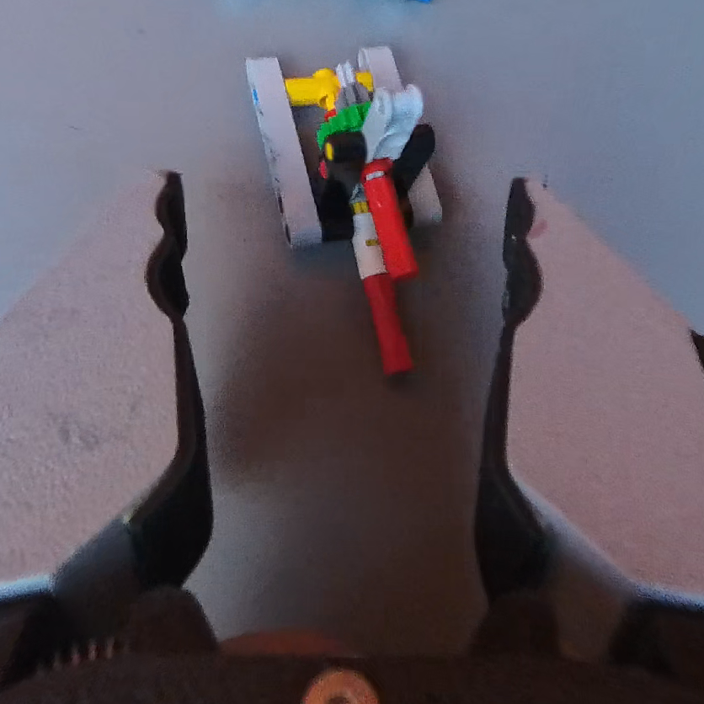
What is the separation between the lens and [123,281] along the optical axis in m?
0.099

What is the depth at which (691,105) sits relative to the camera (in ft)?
0.709

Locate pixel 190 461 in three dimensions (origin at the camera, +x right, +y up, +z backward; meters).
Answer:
(-0.017, -0.011, -0.076)

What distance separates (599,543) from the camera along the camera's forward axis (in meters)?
0.069

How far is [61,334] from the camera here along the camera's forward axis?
0.091 meters

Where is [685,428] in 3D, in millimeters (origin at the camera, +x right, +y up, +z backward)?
(38, -8, -80)

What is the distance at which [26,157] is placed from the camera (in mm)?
156

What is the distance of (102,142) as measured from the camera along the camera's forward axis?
16.0 centimetres

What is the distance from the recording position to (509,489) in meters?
0.074

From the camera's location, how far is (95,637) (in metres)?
0.072

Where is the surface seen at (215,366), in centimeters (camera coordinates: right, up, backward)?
(-3.1, -0.2, -15.7)

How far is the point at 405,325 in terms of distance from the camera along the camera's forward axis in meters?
0.172
